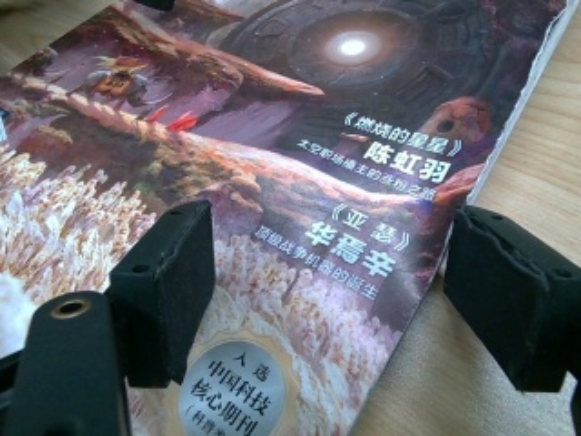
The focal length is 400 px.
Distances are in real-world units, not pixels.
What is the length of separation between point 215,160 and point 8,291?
0.210 feet

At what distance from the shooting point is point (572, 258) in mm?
106

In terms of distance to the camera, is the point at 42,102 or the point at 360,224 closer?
the point at 360,224

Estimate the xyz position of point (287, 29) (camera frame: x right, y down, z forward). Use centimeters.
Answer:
(-0.1, -7.8, 16.3)

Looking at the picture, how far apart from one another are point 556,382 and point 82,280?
0.105 meters

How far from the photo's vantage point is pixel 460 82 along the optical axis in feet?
0.400

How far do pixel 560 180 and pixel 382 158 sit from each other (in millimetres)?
60

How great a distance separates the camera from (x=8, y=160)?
0.137 metres

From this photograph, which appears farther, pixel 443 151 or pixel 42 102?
pixel 42 102

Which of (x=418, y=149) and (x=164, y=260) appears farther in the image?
(x=418, y=149)

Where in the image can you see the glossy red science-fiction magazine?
[215, 180]

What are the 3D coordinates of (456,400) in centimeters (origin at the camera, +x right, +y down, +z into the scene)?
(3.9, 4.2, 9.0)

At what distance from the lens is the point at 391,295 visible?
87mm

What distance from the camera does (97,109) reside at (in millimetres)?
150

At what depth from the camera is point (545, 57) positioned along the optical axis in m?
0.132

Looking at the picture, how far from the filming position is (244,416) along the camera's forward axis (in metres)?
0.079

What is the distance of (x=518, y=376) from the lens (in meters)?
0.068

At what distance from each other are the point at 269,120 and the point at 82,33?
0.119 metres
